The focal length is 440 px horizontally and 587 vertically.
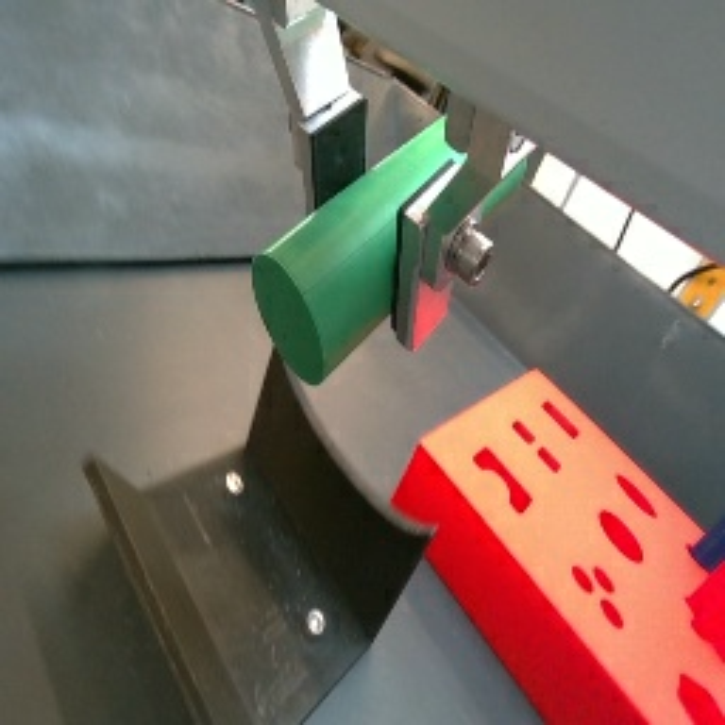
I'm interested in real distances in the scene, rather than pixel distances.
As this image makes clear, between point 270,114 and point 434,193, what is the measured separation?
16.73 inches

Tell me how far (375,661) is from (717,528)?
0.946 feet

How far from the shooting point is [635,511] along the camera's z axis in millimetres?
355

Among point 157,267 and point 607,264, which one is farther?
point 607,264

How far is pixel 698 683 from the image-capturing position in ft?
0.836

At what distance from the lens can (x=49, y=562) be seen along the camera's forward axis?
0.654ft

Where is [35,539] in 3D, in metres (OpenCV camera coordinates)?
(-0.148, 0.062, 0.203)

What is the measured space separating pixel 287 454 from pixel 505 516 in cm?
13.9

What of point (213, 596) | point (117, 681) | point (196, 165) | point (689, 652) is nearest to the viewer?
point (117, 681)

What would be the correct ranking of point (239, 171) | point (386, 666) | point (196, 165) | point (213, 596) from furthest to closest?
point (239, 171) > point (196, 165) > point (386, 666) > point (213, 596)

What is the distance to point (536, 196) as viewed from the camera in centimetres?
57.8

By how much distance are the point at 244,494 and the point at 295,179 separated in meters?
0.326

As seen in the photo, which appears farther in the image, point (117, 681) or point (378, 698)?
point (378, 698)

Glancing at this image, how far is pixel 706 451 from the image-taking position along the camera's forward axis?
1.564ft

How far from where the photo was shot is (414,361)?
0.467m

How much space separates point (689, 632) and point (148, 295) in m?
0.420

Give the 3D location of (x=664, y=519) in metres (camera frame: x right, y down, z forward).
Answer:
(0.259, 0.099, 0.366)

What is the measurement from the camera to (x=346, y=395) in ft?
1.240

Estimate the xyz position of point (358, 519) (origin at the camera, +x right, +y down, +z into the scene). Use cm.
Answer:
(0.2, 6.1, 22.9)

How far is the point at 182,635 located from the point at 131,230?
0.271m

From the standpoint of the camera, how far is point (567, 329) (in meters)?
0.555

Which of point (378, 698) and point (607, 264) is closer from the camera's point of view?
point (378, 698)

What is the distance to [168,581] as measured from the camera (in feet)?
0.634
